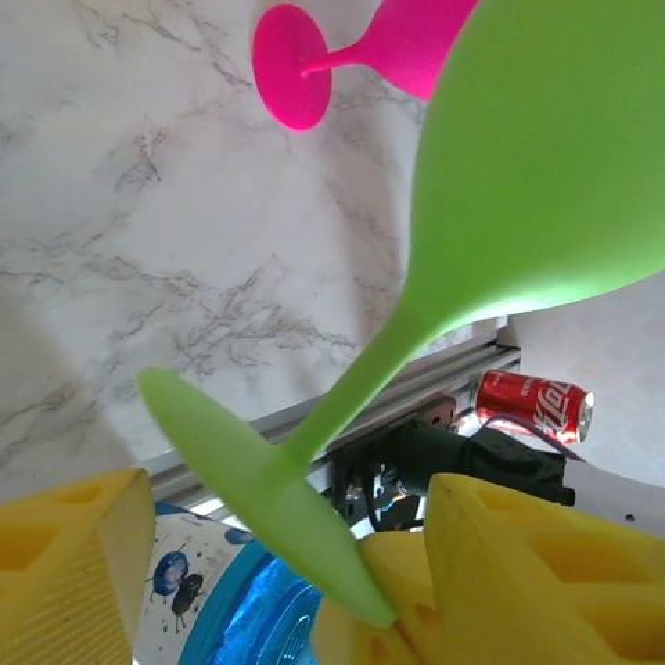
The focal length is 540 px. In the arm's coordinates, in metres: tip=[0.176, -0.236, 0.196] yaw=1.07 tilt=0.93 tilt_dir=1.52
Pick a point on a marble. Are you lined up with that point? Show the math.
Marble: at (83, 208)
Where the gripper would land if lowered straight down: (279, 494)
Gap right in the picture: about 0.067 m, after correcting for the viewing angle (in raw pixels, the point is left of the landing spot)
Gap up in the picture: about 0.059 m
Picture right, in the arm's axes = (cos(yaw), sin(yaw)) = (cos(1.07), sin(1.07)) = (0.480, 0.877)
Picture up, in the arm's axes = (-sin(yaw), cos(yaw)) = (-0.877, 0.480)
Move = gap right * picture right + gap up * picture up = 0.067 * (0.480, 0.877) + 0.059 * (-0.877, 0.480) = (-0.020, 0.087) m
New position = tip + move = (0.176, -0.236) + (-0.020, 0.087) = (0.156, -0.149) m
Length of the move = sqrt((-0.020)^2 + 0.087^2) = 0.089 m
Lined up (within 0.02 m)? 0.089 >= 0.02, so no
